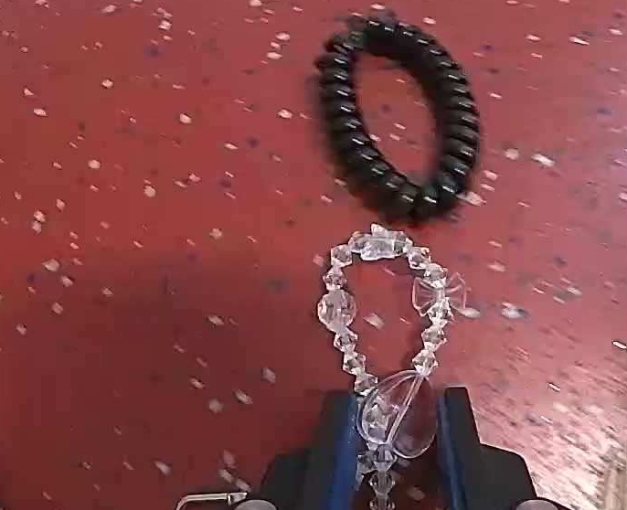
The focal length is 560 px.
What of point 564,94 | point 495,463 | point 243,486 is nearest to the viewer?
point 495,463

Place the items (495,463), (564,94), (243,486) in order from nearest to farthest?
(495,463), (243,486), (564,94)

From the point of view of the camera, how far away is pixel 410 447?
0.124m

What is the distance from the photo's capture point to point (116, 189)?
157 millimetres

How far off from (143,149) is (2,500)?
110 mm

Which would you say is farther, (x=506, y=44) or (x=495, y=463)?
(x=506, y=44)

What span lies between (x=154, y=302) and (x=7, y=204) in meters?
0.066

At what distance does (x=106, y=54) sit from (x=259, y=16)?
54 mm

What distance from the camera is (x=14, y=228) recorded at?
0.520 ft

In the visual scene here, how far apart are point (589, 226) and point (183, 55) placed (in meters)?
0.131

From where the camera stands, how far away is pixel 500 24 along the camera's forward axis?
15.8 cm

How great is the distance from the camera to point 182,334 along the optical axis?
14.0cm

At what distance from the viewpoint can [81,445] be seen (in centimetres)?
13.5

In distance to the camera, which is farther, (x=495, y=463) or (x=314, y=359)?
(x=314, y=359)

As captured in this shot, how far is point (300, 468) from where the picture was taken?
9.4cm

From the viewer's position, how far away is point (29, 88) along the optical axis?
17.6cm

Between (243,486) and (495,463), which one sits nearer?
(495,463)

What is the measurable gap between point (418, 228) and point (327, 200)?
0.025 metres

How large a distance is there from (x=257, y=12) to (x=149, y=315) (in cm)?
10.0

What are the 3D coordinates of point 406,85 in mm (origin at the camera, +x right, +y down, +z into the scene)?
(25, -48, 154)

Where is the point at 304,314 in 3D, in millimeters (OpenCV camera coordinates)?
(-2, 15, 138)

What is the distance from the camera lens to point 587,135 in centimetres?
14.2

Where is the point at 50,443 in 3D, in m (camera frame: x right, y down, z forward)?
(-0.073, 0.050, 0.136)
